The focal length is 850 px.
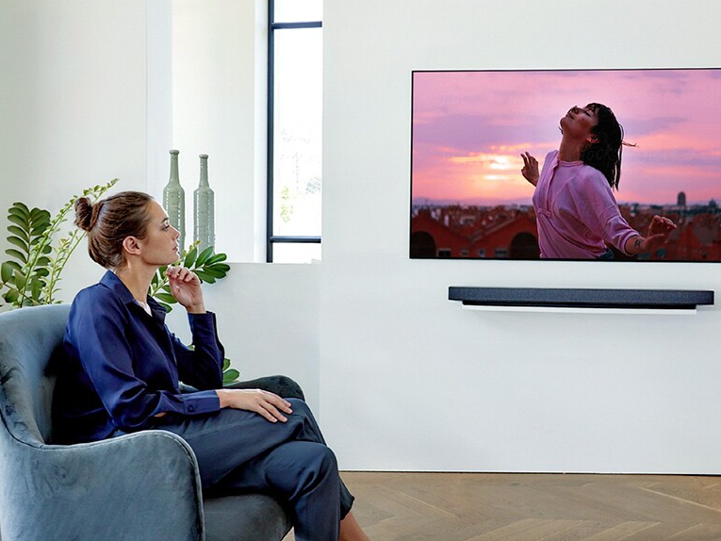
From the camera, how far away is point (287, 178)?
5.70 metres

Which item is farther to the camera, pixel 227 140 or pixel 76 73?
pixel 227 140

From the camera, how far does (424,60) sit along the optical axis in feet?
12.7

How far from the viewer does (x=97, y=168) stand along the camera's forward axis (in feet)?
13.5

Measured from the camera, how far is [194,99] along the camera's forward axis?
5.54 meters

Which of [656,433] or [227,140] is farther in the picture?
[227,140]

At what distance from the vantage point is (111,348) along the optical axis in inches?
79.0

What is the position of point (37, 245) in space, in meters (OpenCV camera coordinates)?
(-1.39, -0.11, 3.63)

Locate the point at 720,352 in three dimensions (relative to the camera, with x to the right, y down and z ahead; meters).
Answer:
(1.62, 0.37, 3.84)

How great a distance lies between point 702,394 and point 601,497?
741mm

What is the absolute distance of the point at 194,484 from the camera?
1.77 meters

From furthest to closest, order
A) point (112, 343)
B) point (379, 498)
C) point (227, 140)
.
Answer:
point (227, 140) > point (379, 498) > point (112, 343)

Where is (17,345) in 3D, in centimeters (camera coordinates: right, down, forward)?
(-81, 18, 198)

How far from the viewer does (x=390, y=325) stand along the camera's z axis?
3.93m

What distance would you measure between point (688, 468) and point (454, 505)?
47.6 inches

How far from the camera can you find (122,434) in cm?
201

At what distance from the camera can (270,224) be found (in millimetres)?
5710

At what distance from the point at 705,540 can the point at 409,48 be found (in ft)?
7.78

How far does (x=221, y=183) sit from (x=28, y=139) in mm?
1552

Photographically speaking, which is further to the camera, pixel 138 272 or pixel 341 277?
pixel 341 277

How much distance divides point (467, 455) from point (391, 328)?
685 mm

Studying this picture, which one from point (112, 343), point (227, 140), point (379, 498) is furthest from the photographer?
point (227, 140)

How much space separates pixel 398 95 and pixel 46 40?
5.77 feet
